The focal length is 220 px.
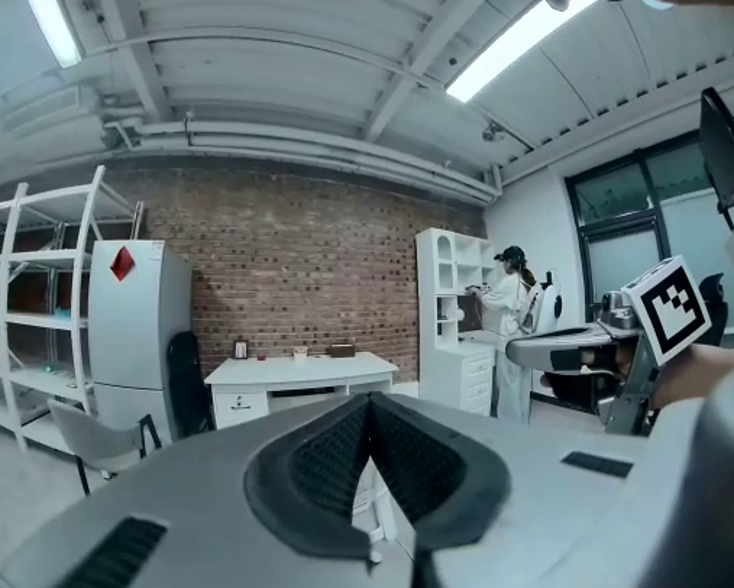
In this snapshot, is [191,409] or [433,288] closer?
[191,409]

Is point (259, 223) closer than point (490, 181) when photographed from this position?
Yes

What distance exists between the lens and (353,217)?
6.620ft

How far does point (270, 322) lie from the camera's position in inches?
66.62

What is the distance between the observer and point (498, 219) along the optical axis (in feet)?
8.335

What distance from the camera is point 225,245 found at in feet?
5.169

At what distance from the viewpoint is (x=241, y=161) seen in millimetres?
1633

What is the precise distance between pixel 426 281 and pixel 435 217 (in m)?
0.867

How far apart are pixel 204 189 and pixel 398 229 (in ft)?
6.158

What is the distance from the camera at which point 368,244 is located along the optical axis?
2.059m

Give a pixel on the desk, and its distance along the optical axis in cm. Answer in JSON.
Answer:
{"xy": [301, 374], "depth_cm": 129.3}

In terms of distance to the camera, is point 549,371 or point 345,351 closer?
point 549,371

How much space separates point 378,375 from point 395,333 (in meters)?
0.765

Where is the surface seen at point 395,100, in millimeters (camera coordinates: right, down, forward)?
(223, -1458, 1311)

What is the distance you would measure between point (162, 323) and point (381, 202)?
208.9 cm

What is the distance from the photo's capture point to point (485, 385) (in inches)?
66.69

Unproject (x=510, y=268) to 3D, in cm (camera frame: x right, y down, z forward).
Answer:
(112.9, -19.5, 154.0)

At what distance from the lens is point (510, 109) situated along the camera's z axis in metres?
1.404
